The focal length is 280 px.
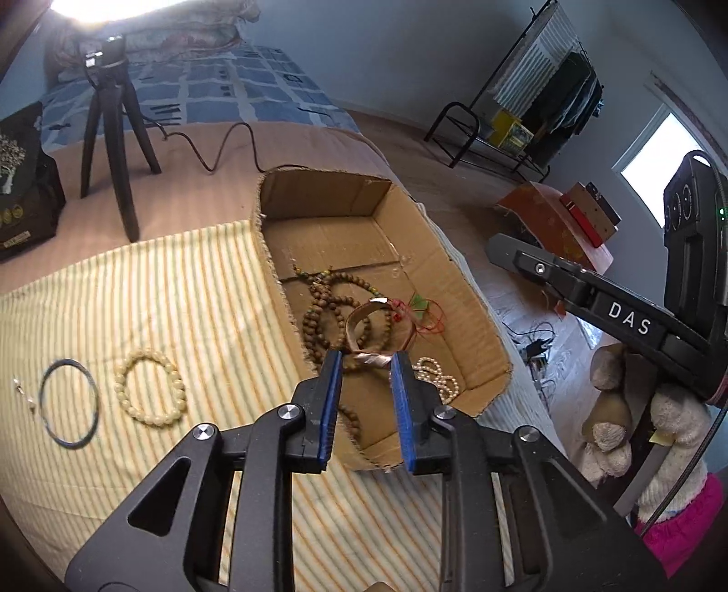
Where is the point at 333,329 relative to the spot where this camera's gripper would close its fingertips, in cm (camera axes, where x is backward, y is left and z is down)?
(-11.2, 2.7, 0.2)

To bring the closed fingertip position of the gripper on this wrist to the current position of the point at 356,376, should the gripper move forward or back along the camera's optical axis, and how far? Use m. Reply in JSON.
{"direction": "forward", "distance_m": 0.096}

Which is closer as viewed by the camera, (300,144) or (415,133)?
(300,144)

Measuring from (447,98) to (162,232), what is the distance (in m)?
2.154

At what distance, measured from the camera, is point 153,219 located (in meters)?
0.229

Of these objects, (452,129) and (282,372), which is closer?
(282,372)

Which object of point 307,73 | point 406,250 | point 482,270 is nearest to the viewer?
point 406,250

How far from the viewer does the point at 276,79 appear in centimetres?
64.4

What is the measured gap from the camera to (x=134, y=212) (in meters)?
0.204

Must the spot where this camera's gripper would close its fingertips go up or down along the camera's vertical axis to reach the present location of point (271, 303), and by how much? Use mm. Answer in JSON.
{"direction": "up", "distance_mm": 21}

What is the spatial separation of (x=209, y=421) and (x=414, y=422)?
0.161m

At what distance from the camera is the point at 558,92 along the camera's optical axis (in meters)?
1.278

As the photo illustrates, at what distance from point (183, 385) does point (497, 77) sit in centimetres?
202.2

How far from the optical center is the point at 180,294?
0.659 ft

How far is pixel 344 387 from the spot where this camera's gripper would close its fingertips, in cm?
9.8

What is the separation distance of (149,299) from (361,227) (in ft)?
0.808

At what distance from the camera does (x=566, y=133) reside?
1600mm

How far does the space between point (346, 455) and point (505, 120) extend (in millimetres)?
2208

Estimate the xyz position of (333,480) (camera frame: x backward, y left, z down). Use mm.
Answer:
(-173, 23, 144)

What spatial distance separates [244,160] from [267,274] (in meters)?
0.226

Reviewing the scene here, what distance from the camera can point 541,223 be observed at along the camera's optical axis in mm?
1286

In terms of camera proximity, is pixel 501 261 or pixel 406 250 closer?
pixel 501 261

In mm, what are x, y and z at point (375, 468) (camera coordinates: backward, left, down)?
(-139, -6, 105)

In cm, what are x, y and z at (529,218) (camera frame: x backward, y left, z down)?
(-133.7, -92.0, -38.1)

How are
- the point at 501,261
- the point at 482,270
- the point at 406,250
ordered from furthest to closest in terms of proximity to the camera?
1. the point at 482,270
2. the point at 406,250
3. the point at 501,261

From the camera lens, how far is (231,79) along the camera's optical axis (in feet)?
1.756

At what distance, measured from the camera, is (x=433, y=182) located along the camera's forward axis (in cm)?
134.9
